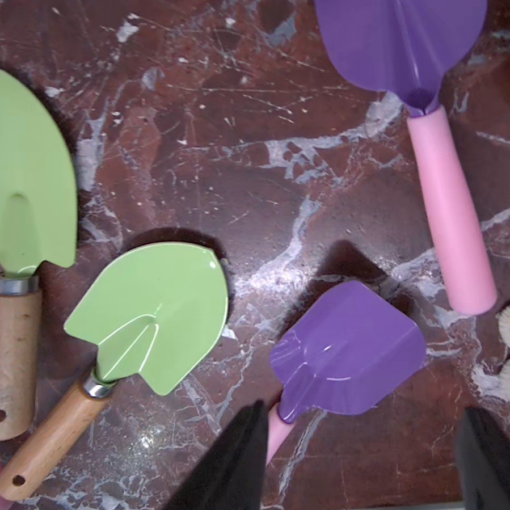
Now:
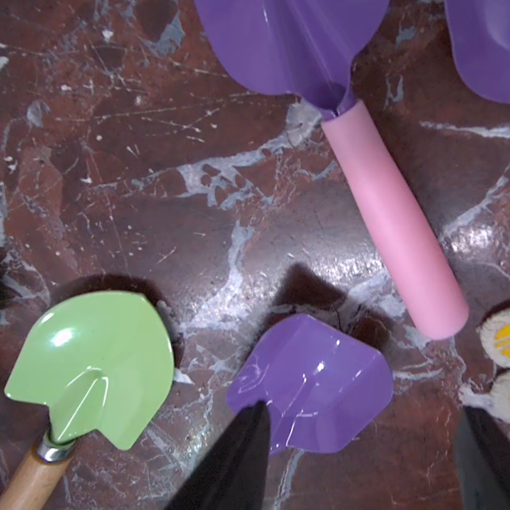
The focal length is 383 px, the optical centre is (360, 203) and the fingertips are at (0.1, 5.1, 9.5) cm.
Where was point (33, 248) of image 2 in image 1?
[117, 196]
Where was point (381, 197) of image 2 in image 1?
[446, 187]
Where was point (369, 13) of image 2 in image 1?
[463, 36]
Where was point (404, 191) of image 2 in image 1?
[463, 185]
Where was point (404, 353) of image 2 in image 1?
[430, 330]
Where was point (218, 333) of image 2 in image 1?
[270, 294]
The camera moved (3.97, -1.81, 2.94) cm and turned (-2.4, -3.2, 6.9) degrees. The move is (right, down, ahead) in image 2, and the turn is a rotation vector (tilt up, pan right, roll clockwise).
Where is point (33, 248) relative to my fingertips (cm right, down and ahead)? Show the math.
In image 1: (117, 196)
Lens distortion: small
Corrected for the turn = (117, 196) rotated by (2.4, 3.2, -6.9) degrees = (146, 208)
Shift in x = 146 − 33 = 113 px
Pixels from centre = 146 − 360 = -214 px
Depth = (focal length × move right − pixels from centre × move ahead) ÷ shift = (383 × 3.97 − (-214) × 2.94) ÷ 113 = (1520.51 − (-629.16)) ÷ 113 = 2149.67 ÷ 113 = 19.0 cm
Right of the camera ≈ -16.3 cm
Down from the camera ≈ 2.1 cm
From the fingertips = (right, down, depth) − fingertips = (-16.3, 2.1, 19.0) − (0.1, 5.1, 9.5) = (-16.4, -3.0, 9.5) cm
Between the fingers? no
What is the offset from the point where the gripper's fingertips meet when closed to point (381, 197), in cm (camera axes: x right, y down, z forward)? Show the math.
In image 1: (446, 187)
Lens distortion: small
Corrected for the turn = (446, 187) rotated by (2.4, 3.2, -6.9) degrees = (465, 159)
Shift in x = 465 − 381 = 84 px
Pixels from centre = 465 − 360 = 105 px
Depth = (focal length × move right − pixels from centre × move ahead) ÷ shift = (383 × 3.97 − 105 × 2.94) ÷ 84 = (1520.51 − 308.7) ÷ 84 = 1211.81 ÷ 84 = 14.4 cm
Right of the camera = (x − centre x) × depth ÷ focal length = (381 − 360) × 14.4 ÷ 383 = 0.8 cm
Down from the camera = (y − centre y) × depth ÷ focal length = (197 − 203) × 14.4 ÷ 383 = -0.2 cm
From the fingertips = (right, down, depth) − fingertips = (0.8, -0.2, 14.4) − (0.1, 5.1, 9.5) = (0.7, -5.3, 4.9) cm
Between the fingers? no
